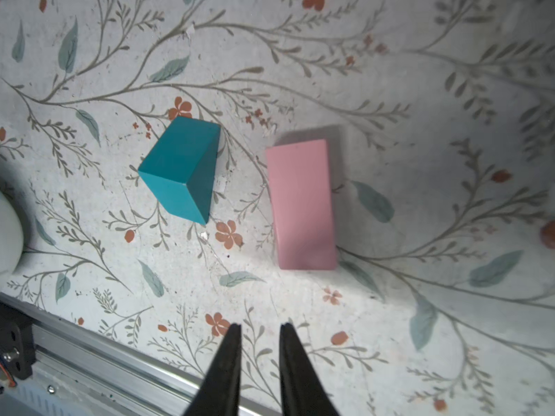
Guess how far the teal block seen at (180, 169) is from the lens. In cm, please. Its depth is about 11.4 centimetres.
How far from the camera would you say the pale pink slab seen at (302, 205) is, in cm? Estimated at 11.4 centimetres.
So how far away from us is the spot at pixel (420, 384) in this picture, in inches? I'd estimate 5.4 inches.
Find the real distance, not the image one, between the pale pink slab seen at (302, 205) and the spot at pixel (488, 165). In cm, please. Roughly 8.2 centimetres in a straight line.
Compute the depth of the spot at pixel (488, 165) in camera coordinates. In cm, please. The camera is 10.8 centimetres from the spot at pixel (488, 165).
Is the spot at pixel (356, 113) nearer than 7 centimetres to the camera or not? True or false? false
